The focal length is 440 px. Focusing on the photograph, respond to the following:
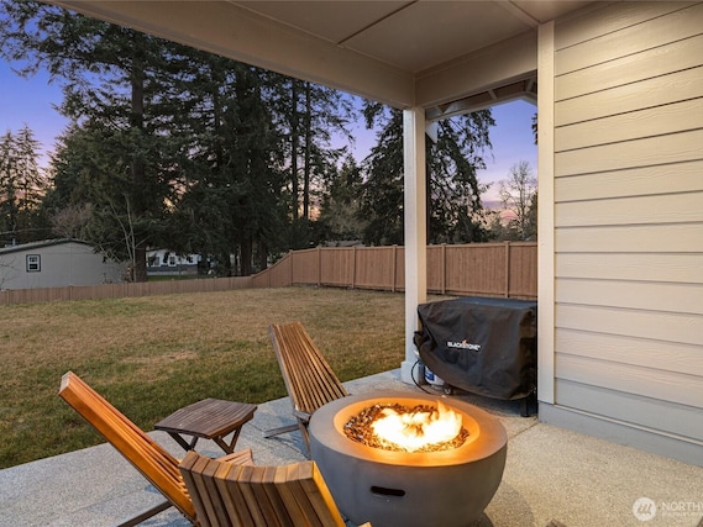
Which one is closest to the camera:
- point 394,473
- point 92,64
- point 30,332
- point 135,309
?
point 394,473

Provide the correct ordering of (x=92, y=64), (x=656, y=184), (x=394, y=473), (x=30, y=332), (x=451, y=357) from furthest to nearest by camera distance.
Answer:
(x=92, y=64) → (x=30, y=332) → (x=451, y=357) → (x=656, y=184) → (x=394, y=473)

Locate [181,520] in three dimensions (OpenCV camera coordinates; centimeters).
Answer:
(-75, 113, 192)

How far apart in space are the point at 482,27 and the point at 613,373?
7.98 feet

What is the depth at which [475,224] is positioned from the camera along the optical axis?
14890 millimetres

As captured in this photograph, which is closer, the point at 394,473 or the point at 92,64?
the point at 394,473

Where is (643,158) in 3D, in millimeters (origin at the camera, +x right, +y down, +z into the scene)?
(1670, -602, 2513)

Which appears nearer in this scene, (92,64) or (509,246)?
(509,246)

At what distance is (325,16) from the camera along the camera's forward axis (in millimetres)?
2824

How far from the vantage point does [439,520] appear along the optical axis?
1.40 meters

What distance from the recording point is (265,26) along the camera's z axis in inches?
112

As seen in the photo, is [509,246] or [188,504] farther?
[509,246]

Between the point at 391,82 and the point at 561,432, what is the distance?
2961mm

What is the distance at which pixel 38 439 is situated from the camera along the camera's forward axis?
10.8 ft

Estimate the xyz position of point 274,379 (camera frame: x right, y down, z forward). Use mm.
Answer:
(-861, 1304, 4912)

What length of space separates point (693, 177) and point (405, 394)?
1.92 metres

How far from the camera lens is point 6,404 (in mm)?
4283

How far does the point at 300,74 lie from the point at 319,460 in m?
2.59

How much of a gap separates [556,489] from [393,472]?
1.22 m

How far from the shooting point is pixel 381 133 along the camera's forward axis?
53.7ft

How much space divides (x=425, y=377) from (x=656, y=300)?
1.90 meters

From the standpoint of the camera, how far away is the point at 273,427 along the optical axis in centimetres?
300

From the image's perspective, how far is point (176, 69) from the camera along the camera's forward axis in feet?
40.8
